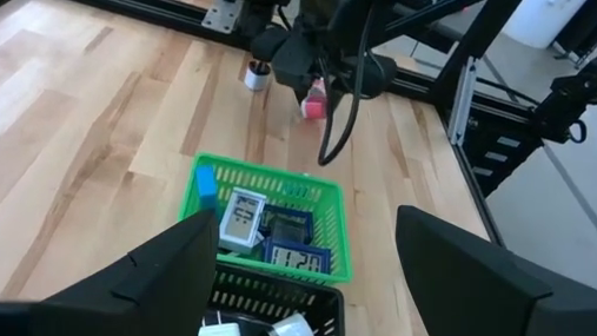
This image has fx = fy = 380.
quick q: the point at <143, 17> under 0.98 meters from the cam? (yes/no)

Yes.

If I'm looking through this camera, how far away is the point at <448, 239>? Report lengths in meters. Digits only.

0.084

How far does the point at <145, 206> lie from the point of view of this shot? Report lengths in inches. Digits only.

14.6

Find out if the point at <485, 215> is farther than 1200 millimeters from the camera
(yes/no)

No.

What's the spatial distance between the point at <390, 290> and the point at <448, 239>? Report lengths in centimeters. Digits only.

33.9

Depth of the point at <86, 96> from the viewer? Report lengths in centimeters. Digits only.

44.7

